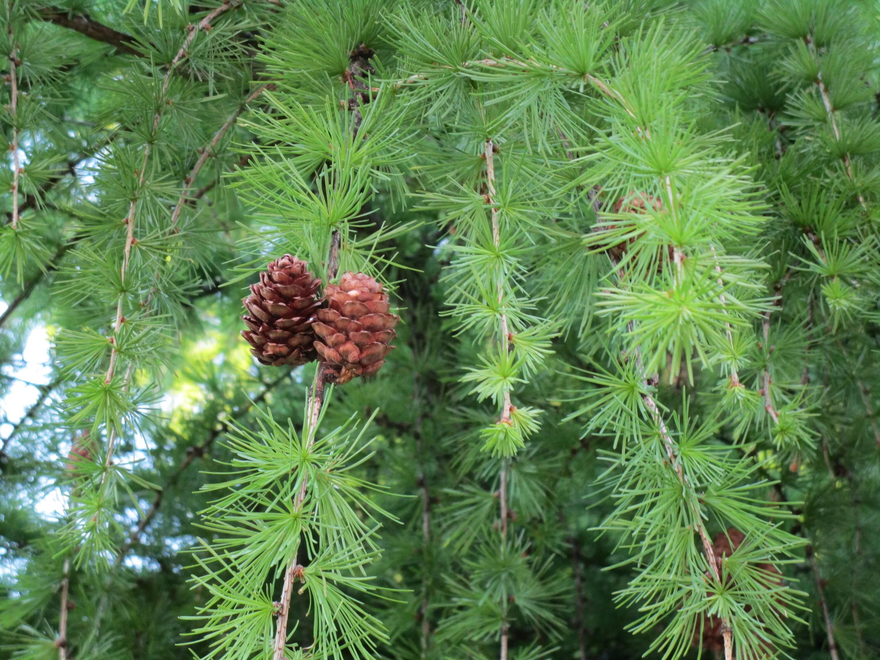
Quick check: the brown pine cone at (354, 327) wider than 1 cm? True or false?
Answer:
true
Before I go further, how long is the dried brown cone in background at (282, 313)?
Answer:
2.5 cm end to end.
